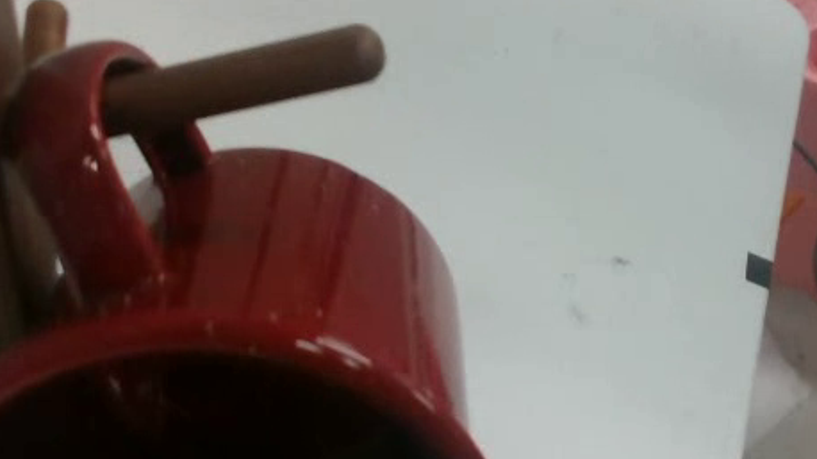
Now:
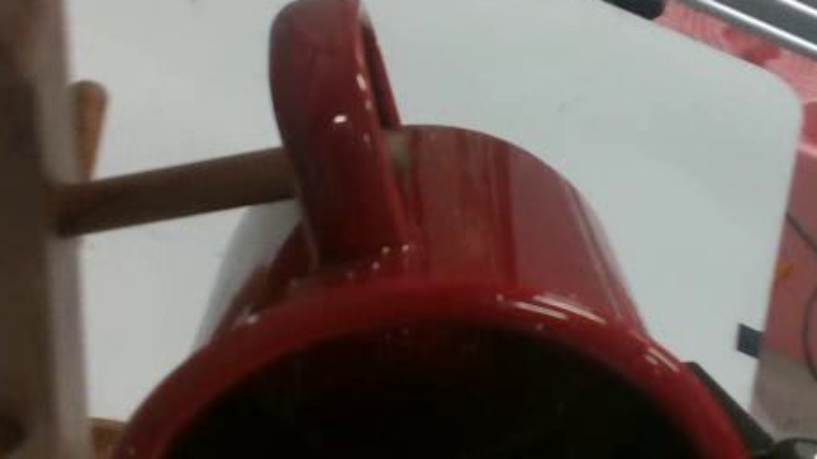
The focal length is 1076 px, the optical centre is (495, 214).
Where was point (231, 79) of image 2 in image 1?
[216, 16]
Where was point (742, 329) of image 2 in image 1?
[752, 258]
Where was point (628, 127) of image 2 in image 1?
[630, 55]
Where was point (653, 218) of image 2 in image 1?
[658, 148]
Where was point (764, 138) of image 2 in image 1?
[771, 62]
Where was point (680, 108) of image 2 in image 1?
[684, 33]
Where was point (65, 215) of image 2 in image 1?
[12, 132]
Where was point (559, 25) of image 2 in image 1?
out of view
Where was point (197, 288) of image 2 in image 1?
hidden
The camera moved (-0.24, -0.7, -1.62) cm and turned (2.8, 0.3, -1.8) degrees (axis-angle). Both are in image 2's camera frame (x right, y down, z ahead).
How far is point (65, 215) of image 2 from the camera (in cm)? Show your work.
In image 1: (12, 132)
Lens distortion: small
With the camera's turn undone = (12, 132) rotated by (-2.8, -0.3, 1.8) degrees = (9, 169)
Shift in x = 9 − 65 = -56 px
Pixels from centre = 9 − 495 = -486 px
Depth = (focal length × move right − pixels from centre × move ahead) ÷ shift = (1076 × (-0.24) − (-486) × (-1.62)) ÷ (-56) = (-258.24 − 787.32) ÷ (-56) = -1045.56 ÷ (-56) = 18.7 cm
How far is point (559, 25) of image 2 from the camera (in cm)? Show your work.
In image 1: out of view, so can't triangulate
Depth by eye ≈ 67.1 cm
